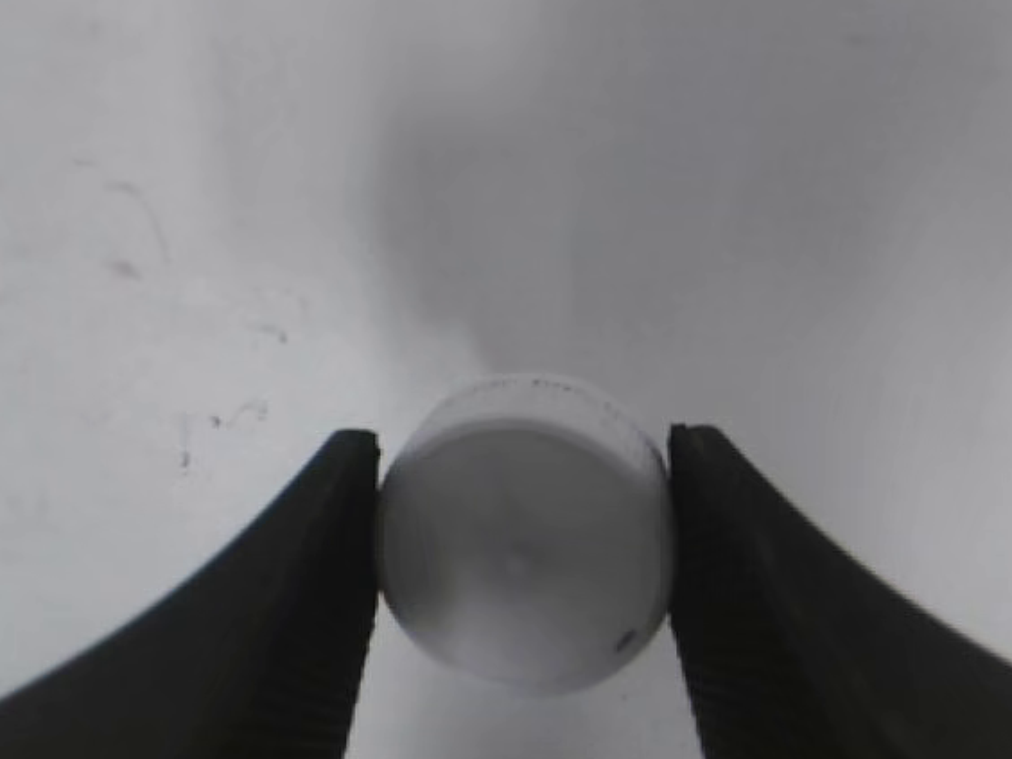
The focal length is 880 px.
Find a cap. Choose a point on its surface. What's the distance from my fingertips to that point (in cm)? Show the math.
Where the fingertips would meet: at (526, 496), depth ≈ 12.1 cm
Cap: at (524, 530), depth ≈ 10.9 cm
Forward = object depth - fingertip depth = 10.9 - 12.1 = -1.2 cm
Right of the fingertips ≈ 0.0 cm
Down from the fingertips ≈ 0.1 cm
Total distance = sqrt(forward^2 + right^2 + down^2) = sqrt((-1.2)^2 + 0.0^2 + 0.1^2) = 1.2 cm
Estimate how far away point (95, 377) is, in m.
0.165
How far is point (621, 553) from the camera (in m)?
0.108
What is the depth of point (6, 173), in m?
0.154
